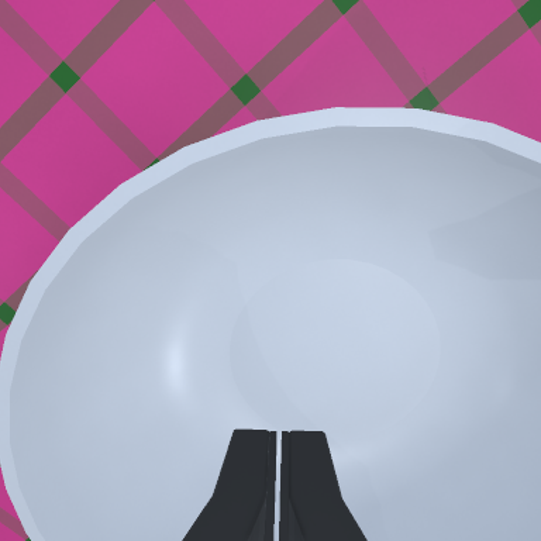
How far vertically does the point at x=69, y=533 sit from the gripper's forward line, in the gripper's own frame?
a. up: 3.1 cm b. down: 3.1 cm
Answer:
b
State the gripper-frame displacement from the fingertips to the bowl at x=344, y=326. Give it in cm.
Answer:
Right: 1.7 cm, then up: 0.4 cm, then forward: 4.8 cm.
Gripper needs to face the point at x=520, y=345. What's the shift across and up/down?
a. right: 6.3 cm, then up: 0.2 cm b. left: 6.3 cm, then up: 0.2 cm
Answer:
a
